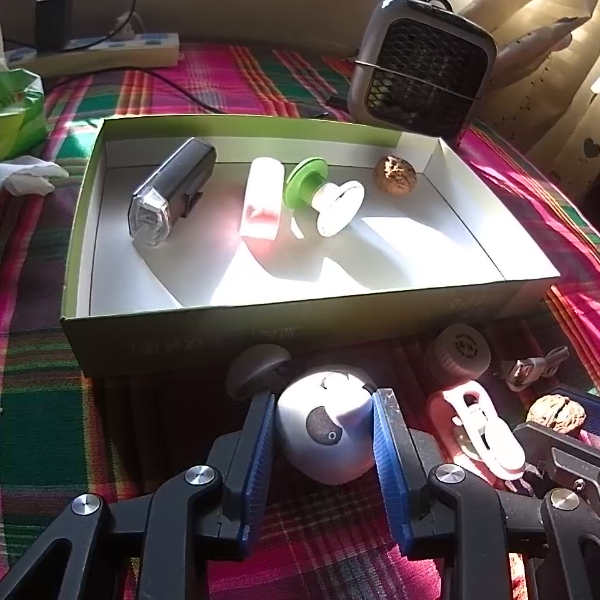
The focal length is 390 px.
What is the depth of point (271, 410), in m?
0.109
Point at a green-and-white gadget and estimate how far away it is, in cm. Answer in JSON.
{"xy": [323, 190], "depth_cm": 19.4}
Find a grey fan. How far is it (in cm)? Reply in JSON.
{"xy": [423, 65], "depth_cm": 27.6}
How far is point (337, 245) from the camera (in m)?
0.207
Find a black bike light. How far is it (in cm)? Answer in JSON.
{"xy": [173, 197], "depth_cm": 16.4}
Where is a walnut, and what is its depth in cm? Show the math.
Location: (395, 172)
Edges: (375, 168), (416, 184)
Size in the image = √((416 - 375)² + (184 - 168)²) = 44 px
True size ≈ 3.0 cm
Depth = focal length · true size / size in the image = 390 · 3.0 / 44 = 26.6 cm
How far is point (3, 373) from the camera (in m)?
0.113
